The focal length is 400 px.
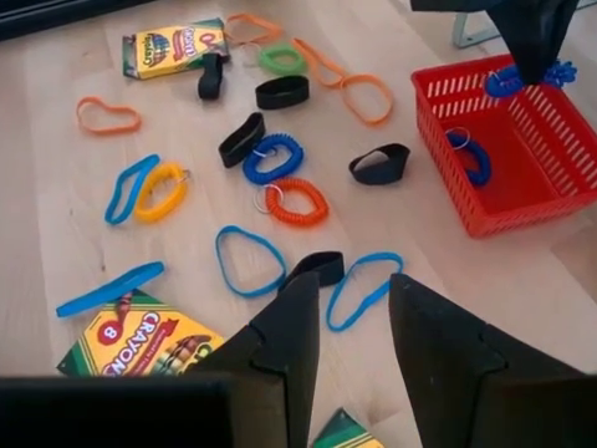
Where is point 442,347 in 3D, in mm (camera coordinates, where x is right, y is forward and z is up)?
(26, 72, -23)

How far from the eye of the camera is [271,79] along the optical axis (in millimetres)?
429

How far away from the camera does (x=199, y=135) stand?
0.396 metres

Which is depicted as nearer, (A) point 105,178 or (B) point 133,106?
(A) point 105,178

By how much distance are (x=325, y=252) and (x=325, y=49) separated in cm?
26.0

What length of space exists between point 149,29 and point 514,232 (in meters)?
0.460

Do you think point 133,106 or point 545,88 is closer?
point 545,88

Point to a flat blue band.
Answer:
(360, 285)

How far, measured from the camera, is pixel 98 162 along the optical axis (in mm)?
388

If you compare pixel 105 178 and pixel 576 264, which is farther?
pixel 105 178

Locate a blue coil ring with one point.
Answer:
[271,158]

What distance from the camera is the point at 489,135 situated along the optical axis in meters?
0.366

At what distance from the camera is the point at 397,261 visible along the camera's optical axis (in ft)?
1.026

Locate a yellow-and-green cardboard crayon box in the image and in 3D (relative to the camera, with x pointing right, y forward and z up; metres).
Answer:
(148, 336), at (-0.104, 0.288, -0.079)

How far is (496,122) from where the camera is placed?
37.3 cm

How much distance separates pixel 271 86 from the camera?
0.397 m

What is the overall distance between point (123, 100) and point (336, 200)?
0.836 ft

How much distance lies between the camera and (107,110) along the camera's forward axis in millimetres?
422

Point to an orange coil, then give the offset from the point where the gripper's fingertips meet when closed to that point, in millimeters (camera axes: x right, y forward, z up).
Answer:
(297, 198), offset (-17, 241, 40)

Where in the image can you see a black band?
[316, 264]

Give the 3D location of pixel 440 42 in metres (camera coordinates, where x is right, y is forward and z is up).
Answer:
(0.160, 0.442, 0.203)

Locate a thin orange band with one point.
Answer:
[108, 117]

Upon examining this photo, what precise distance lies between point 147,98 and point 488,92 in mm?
334
